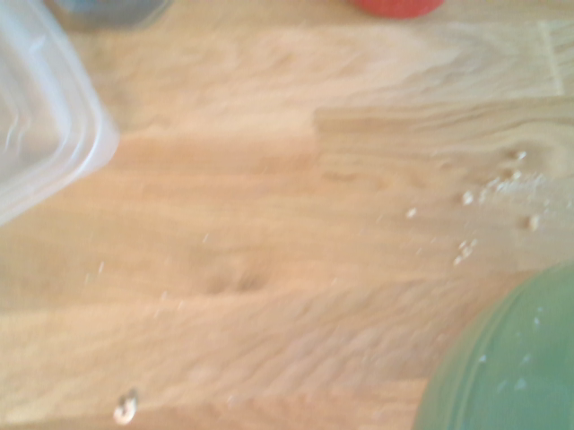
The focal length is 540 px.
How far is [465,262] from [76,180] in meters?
0.205

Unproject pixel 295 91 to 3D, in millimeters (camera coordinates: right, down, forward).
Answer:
(5, -70, 303)

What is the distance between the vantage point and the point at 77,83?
0.284 metres

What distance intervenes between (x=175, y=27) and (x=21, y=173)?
116 millimetres

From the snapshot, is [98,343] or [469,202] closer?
[98,343]

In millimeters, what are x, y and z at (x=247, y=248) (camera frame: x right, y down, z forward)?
(-20, 16, 277)

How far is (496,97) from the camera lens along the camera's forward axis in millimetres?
316

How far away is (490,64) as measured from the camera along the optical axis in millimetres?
321

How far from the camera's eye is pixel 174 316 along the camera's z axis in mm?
264

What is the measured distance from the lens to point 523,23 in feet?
1.085

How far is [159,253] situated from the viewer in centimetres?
27.1

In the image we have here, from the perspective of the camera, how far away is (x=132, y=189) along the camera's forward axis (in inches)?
10.98

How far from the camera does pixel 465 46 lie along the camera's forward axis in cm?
32.2

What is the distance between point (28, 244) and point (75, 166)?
0.045 m

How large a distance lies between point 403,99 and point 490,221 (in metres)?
0.083

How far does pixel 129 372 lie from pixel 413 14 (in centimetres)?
24.9

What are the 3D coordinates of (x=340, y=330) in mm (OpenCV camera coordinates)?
(27, 57, 272)

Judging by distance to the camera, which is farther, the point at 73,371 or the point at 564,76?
the point at 564,76

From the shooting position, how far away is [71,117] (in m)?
0.275

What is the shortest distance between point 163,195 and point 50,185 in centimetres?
5.3
